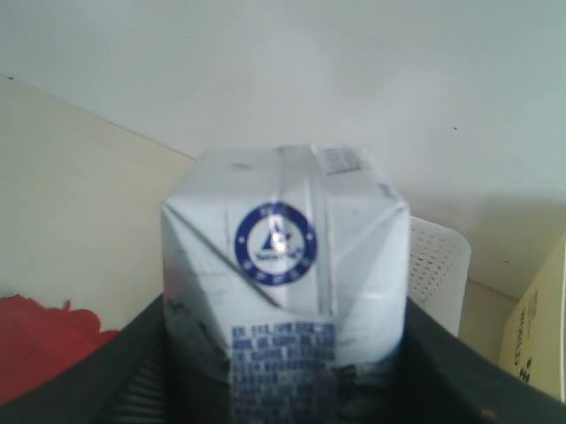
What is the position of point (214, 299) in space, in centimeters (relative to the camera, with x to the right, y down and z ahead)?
(-1.2, 1.9, 7.9)

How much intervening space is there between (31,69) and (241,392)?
734 millimetres

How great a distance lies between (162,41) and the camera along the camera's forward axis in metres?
0.496

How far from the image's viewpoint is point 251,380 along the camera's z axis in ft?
0.243

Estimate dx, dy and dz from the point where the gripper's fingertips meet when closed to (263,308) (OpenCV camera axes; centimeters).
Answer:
(-0.5, -1.3, -4.2)

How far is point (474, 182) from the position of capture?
0.401 meters

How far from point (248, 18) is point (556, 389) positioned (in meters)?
0.376

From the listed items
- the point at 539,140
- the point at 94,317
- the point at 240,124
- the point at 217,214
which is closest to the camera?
the point at 217,214

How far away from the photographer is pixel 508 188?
0.387 meters

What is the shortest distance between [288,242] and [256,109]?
420 mm

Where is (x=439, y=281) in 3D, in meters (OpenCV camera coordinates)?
(0.149, 0.082, 0.415)

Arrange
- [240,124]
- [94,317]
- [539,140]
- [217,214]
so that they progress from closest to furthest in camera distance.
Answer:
[217,214], [539,140], [94,317], [240,124]

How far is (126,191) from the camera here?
0.538m

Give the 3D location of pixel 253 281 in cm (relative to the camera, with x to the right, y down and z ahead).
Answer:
(-0.5, 1.5, 7.8)

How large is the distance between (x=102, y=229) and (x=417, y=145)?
348mm

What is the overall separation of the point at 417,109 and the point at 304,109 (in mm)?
116

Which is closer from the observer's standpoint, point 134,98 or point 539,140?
point 539,140

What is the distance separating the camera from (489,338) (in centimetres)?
41.2

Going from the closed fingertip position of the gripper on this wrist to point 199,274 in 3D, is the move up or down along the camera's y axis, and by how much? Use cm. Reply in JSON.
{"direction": "up", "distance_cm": 1.9}

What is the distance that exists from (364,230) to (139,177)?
1.707 feet

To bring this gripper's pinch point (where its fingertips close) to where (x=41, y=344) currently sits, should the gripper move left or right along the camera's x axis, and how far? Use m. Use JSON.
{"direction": "left", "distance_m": 0.206}

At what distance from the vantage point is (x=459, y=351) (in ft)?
0.260

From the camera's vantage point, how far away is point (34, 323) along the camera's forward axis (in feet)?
1.266

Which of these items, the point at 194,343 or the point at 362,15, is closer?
the point at 194,343

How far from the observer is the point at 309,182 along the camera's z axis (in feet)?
0.269

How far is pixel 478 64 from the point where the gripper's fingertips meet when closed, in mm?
297
